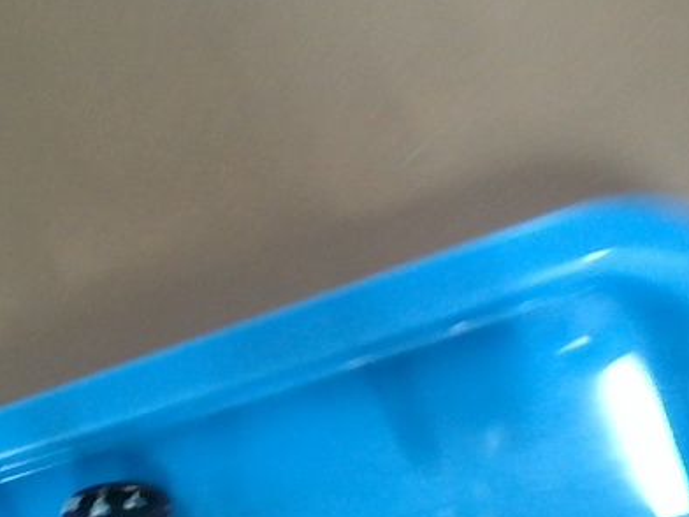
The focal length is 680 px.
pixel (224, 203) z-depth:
188 millimetres.
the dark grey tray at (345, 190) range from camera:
No dark grey tray in view.
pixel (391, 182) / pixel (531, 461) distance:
81 millimetres.
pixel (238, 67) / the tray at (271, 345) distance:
77 millimetres.
